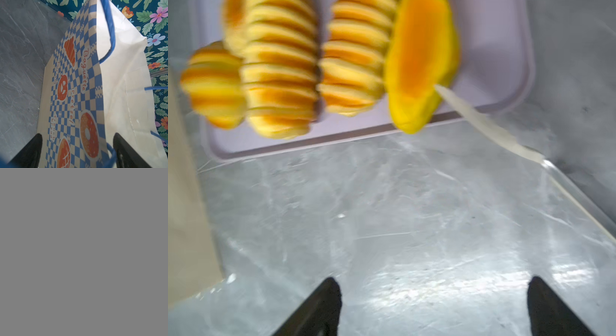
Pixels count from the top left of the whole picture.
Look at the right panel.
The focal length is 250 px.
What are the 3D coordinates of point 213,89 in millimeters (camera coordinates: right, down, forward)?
(-187, -81, 295)

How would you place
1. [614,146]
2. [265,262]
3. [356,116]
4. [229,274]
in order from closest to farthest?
[614,146]
[356,116]
[265,262]
[229,274]

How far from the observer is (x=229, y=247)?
1.177ft

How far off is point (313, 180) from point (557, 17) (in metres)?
0.285

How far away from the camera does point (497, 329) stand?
0.228m

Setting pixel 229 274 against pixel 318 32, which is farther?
pixel 229 274

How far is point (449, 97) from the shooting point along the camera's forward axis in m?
0.176

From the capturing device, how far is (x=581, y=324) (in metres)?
0.059

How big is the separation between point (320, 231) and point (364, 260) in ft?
0.198

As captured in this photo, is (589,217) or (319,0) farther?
(319,0)

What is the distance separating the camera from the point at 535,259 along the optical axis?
21.0 cm

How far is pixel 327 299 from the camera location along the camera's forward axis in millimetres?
92

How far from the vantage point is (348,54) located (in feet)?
0.742

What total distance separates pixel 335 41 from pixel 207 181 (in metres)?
0.261

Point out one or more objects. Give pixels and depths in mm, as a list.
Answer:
- tray (493, 45): 210 mm
- ridged loaves (280, 57): 239 mm
- oval bun (419, 53): 198 mm

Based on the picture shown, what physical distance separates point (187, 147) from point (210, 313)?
202 mm

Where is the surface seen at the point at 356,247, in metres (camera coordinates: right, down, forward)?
(-0.034, 0.077, 0.283)

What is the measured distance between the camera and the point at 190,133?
375 mm
